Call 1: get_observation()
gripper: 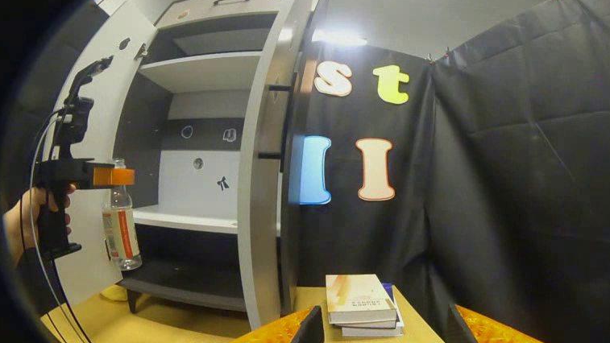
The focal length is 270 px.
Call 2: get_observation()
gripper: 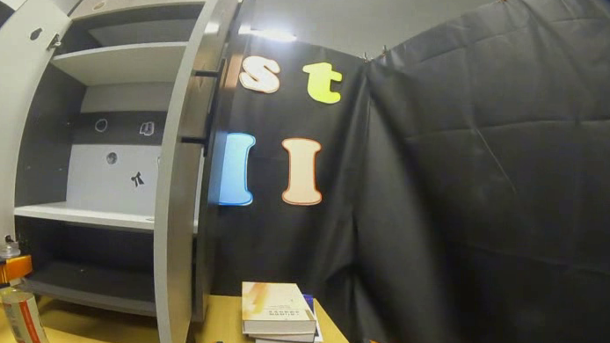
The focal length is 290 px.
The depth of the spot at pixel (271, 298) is 66.9 cm.
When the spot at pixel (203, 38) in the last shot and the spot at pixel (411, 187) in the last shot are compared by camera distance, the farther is the spot at pixel (411, 187) in the last shot.
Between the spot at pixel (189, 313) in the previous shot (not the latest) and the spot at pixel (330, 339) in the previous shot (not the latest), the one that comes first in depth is the spot at pixel (330, 339) in the previous shot (not the latest).
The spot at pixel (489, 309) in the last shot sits 55.6 cm from the camera.
